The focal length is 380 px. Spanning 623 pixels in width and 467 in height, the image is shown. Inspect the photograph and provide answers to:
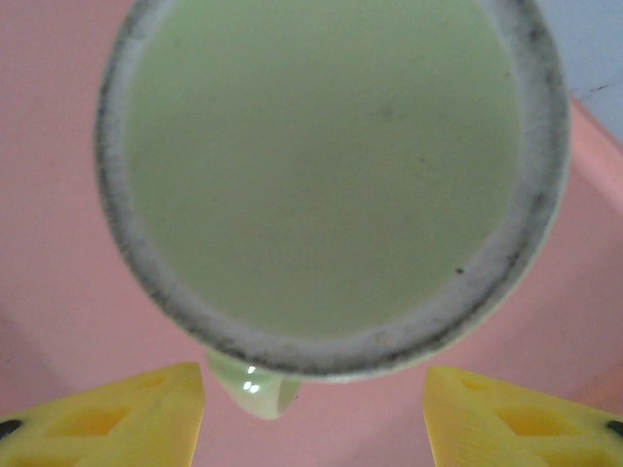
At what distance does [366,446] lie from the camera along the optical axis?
0.157m

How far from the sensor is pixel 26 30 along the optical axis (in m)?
0.163

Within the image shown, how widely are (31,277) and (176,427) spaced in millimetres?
144

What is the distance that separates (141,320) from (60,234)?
0.176 ft

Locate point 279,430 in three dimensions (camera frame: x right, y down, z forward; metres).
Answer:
(-0.013, 0.083, 0.163)

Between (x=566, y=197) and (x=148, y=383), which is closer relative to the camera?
(x=148, y=383)

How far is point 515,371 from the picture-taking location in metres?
0.143

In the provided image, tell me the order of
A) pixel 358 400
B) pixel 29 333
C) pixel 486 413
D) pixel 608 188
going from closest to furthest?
1. pixel 486 413
2. pixel 608 188
3. pixel 358 400
4. pixel 29 333

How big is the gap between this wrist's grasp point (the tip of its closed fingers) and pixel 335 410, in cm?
7.4

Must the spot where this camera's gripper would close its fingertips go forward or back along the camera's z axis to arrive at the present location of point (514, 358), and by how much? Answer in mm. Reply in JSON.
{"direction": "forward", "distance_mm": 49}

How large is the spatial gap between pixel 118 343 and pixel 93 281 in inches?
1.19

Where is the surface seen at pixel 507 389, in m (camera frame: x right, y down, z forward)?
(0.039, 0.030, 0.076)

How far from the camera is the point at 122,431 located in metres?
0.061

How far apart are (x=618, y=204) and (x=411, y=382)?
97 millimetres

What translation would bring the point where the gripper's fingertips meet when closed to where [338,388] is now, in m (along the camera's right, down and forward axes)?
(0.010, 0.026, 0.063)

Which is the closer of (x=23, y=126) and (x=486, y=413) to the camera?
(x=486, y=413)

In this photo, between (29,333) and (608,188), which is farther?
(29,333)

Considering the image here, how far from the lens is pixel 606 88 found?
0.130 metres

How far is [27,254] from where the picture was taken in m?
0.176

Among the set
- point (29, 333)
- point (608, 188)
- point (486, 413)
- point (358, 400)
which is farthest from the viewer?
point (29, 333)

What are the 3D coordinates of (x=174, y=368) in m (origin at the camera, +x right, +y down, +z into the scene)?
(-0.031, 0.030, 0.087)

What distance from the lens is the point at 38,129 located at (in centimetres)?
16.8

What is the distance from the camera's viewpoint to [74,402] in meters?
0.070

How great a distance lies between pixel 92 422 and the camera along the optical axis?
0.071m

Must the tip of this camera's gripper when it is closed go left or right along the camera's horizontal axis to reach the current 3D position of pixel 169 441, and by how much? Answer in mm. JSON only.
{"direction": "left", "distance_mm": 28}

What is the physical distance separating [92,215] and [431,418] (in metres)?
0.156

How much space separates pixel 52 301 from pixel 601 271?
227 mm
